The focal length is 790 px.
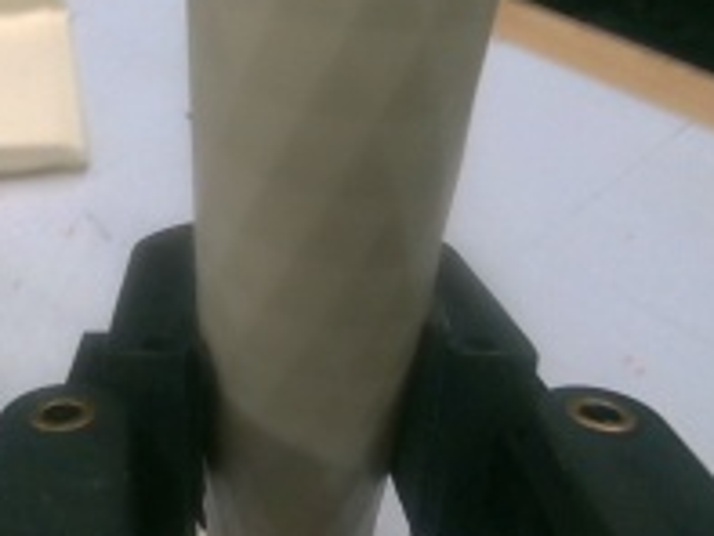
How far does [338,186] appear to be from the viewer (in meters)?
0.066

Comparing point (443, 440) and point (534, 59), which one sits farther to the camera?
point (534, 59)

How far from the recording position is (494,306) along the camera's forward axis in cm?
8.7

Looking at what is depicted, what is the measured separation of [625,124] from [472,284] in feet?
1.237

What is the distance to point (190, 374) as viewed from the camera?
3.07 inches

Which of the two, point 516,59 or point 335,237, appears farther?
point 516,59

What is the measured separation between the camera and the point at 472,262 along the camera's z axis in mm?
344

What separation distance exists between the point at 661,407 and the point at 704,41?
1.708 m

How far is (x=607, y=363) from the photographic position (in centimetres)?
31.1

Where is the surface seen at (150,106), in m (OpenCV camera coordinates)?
(-0.110, -0.086, 0.407)

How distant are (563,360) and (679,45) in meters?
1.744

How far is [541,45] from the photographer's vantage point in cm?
53.4

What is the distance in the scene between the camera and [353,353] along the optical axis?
0.077 metres

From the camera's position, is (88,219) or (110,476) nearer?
(110,476)

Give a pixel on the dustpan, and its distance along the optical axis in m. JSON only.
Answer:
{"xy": [1, 81], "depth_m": 0.400}

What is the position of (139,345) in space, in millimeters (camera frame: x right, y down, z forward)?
(-22, 8, 76)

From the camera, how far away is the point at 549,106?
446 mm
